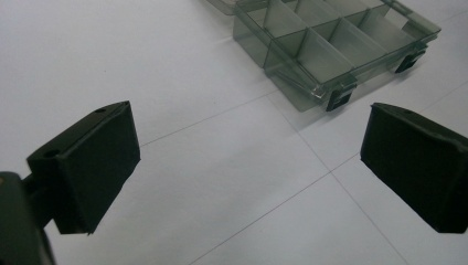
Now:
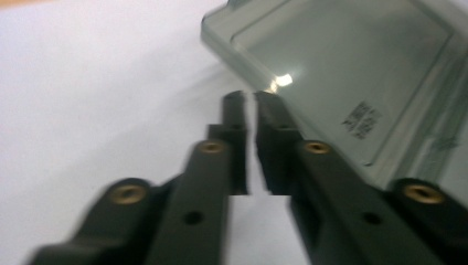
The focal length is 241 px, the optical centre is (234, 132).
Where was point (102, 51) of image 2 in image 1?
out of view
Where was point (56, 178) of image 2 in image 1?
[96, 30]
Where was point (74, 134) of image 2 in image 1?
[105, 16]
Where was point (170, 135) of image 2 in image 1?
[153, 20]
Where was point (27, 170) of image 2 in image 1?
[82, 26]
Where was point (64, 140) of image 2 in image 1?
[100, 18]
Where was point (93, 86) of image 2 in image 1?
[115, 0]
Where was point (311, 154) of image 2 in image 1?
on the gripper
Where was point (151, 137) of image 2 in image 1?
[143, 20]
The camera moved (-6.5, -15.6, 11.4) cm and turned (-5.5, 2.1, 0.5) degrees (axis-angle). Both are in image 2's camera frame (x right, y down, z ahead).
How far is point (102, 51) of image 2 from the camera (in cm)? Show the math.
In image 1: out of view, so can't triangulate
Depth by eye ≈ 16.5 cm
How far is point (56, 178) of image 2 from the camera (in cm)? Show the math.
In image 1: (96, 30)
Lens distortion: small
With the camera's turn undone = (96, 30) rotated by (5.5, -2.1, -0.5) degrees = (76, 0)
Parallax in y = 0 - 178 = -178 px
Pixels from centre = 0 - 132 = -132 px
Depth = (focal length * move down - pixels from centre * move ahead) / parallax = (241 * (-15.6) - (-132) * 11.4) / (-178) = (-3759.6 - (-1504.8)) / (-178) = -2254.8 / (-178) = 12.7 cm
